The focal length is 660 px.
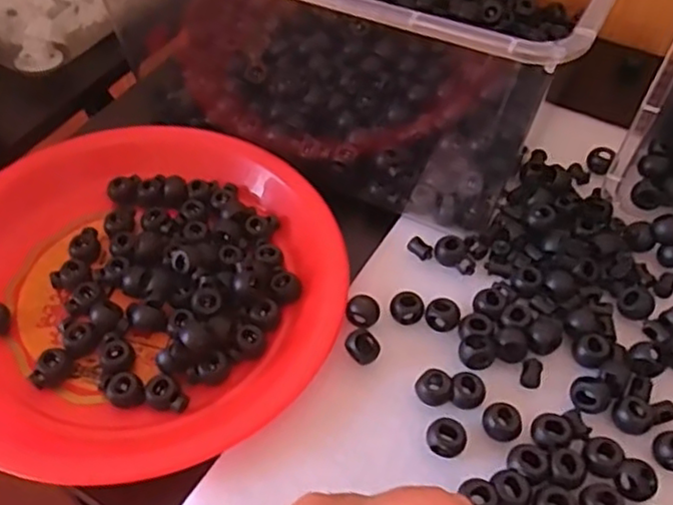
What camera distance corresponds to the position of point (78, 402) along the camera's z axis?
33.1 cm

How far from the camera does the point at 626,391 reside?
333 mm

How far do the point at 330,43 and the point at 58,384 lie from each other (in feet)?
0.907

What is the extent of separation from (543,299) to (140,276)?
8.54 inches

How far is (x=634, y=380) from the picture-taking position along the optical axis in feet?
1.103

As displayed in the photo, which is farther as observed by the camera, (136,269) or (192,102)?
(192,102)

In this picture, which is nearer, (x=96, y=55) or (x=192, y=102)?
(x=192, y=102)

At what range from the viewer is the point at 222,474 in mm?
298

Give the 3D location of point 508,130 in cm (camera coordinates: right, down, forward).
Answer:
(11.3, -8.0, 44.8)

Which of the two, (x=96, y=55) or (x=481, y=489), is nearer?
(x=481, y=489)

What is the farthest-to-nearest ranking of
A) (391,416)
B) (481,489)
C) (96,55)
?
(96,55)
(391,416)
(481,489)

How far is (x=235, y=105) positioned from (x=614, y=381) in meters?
0.272

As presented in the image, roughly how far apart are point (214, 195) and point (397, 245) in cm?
11.5

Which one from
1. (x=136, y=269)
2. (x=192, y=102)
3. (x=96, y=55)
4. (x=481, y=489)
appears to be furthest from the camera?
(x=96, y=55)

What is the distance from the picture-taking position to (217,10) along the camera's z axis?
0.482m

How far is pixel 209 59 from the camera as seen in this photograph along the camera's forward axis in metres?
0.462

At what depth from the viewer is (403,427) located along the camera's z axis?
0.320m

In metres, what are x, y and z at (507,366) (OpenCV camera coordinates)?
(0.085, 0.057, 0.340)

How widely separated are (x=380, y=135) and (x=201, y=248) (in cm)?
13.4

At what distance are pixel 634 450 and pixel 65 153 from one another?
0.353 metres

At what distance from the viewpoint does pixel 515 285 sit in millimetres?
369

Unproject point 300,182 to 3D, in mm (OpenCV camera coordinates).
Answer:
(-22, -42, 402)

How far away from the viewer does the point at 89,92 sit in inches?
19.55
